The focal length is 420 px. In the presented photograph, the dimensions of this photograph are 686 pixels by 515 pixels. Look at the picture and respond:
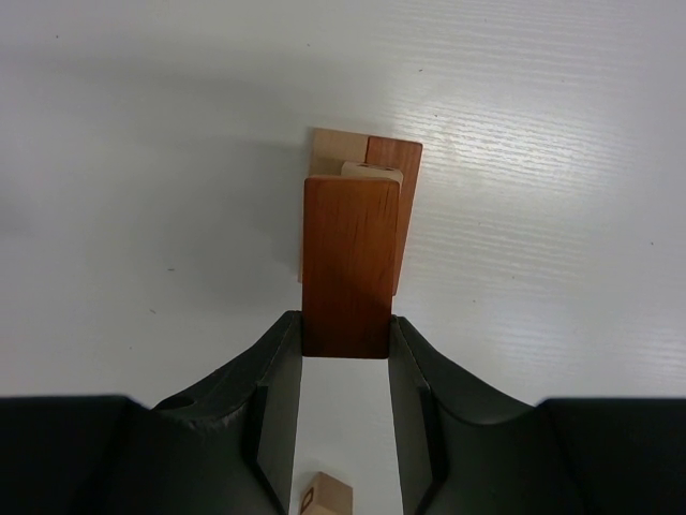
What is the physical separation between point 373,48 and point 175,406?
213mm

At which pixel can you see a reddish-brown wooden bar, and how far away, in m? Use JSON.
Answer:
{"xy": [345, 268], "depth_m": 0.136}

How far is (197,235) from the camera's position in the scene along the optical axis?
26.1 cm

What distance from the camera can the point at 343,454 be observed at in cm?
30.7

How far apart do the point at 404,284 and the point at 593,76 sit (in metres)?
0.156

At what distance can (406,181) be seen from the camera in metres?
0.234

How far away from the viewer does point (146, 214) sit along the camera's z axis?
257 millimetres

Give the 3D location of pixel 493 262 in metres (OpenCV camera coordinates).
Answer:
(0.088, 0.000, 0.260)

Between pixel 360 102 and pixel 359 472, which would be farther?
pixel 359 472

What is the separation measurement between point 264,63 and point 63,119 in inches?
4.82

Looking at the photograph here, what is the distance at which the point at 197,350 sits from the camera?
0.934 feet

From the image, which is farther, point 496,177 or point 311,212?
point 496,177

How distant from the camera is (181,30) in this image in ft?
0.742

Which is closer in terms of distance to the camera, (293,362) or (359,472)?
(293,362)

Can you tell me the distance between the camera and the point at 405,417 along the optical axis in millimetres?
101

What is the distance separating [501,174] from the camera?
24.4 centimetres

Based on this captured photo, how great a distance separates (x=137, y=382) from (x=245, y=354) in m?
0.237

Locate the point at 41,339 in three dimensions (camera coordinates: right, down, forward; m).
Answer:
(-0.212, 0.053, 0.286)
